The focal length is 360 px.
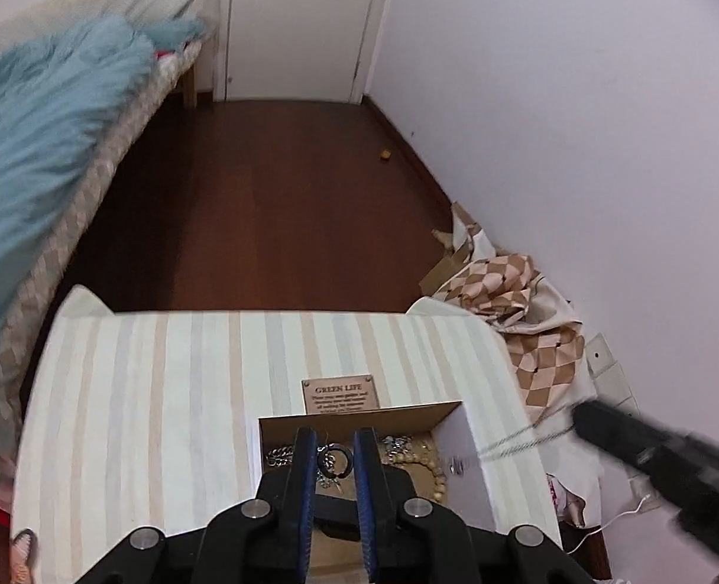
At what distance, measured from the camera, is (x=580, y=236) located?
2.600 feet

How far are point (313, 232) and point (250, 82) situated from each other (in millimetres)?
1401

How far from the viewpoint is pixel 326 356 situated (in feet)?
1.23

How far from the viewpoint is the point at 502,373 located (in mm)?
413

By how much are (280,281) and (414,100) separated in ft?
3.86

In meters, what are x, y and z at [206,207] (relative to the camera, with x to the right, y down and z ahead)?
(-0.535, -0.315, 1.187)

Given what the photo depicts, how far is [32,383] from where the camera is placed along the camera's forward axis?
0.33 m

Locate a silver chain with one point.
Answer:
(519, 447)

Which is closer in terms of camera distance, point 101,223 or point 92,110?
point 92,110

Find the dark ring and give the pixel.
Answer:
(333, 458)

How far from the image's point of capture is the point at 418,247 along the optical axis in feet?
4.18

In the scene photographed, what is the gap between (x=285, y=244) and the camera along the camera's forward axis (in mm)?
1134

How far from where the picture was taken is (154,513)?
0.752 ft

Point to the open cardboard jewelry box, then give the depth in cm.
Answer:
(472, 457), 26.7 cm

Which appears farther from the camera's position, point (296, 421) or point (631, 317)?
point (631, 317)

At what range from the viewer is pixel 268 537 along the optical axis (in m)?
0.07

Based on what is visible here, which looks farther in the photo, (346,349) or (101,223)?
(101,223)

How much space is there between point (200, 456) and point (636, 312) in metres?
0.85

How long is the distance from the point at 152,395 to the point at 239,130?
1674mm

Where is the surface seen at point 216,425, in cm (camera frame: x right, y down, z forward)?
(-13.1, 12.1, 29.9)
